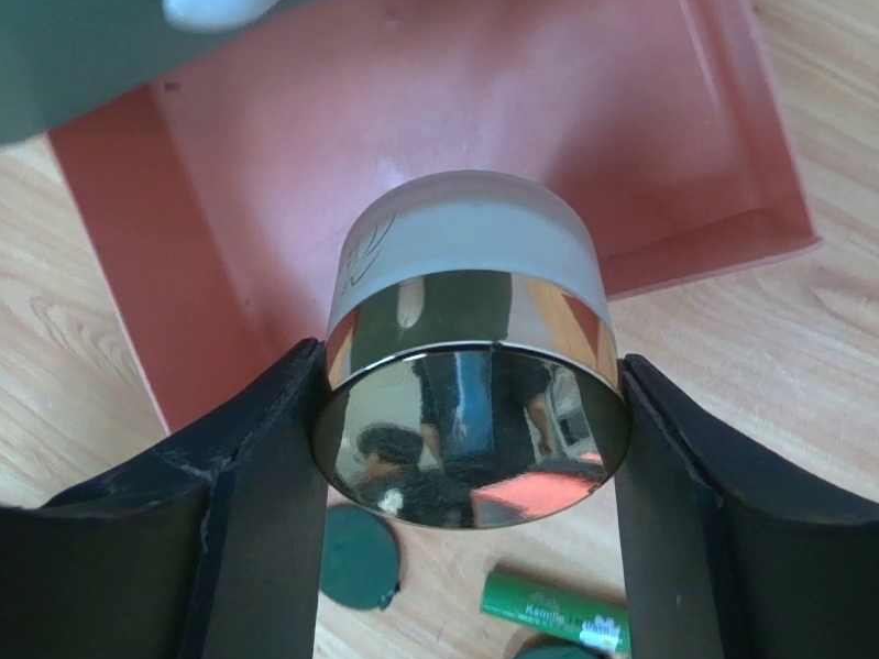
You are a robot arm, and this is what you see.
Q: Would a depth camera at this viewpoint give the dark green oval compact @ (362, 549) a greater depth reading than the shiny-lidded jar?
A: Yes.
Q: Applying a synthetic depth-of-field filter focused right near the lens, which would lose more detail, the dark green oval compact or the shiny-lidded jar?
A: The dark green oval compact.
